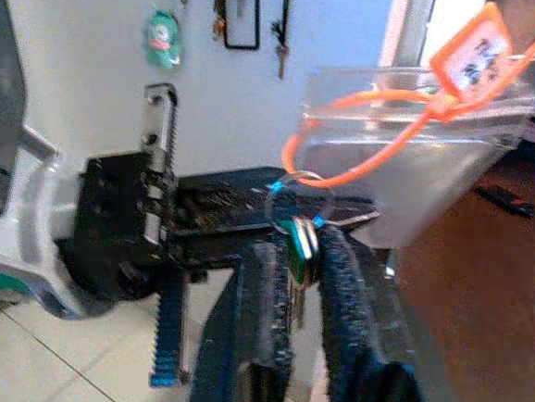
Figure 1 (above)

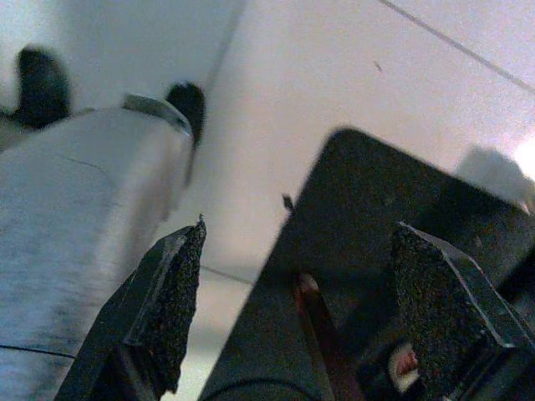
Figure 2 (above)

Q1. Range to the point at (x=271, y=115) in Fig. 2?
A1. 58.9 centimetres

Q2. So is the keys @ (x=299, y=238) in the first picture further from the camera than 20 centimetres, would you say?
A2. no

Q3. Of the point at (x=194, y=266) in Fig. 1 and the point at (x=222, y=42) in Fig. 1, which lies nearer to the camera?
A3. the point at (x=194, y=266) in Fig. 1

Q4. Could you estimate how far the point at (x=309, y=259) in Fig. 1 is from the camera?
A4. 9.7 centimetres

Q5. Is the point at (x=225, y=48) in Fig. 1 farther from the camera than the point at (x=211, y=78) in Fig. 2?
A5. yes

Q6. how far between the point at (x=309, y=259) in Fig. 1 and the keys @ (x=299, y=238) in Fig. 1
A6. 0.8 centimetres

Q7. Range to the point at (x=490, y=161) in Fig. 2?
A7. 63.2 centimetres

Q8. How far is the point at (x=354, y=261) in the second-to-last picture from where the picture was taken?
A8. 8.9 centimetres

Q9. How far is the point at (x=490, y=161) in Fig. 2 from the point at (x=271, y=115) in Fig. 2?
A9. 41.9 centimetres

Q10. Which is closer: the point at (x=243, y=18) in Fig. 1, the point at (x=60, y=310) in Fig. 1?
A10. the point at (x=60, y=310) in Fig. 1

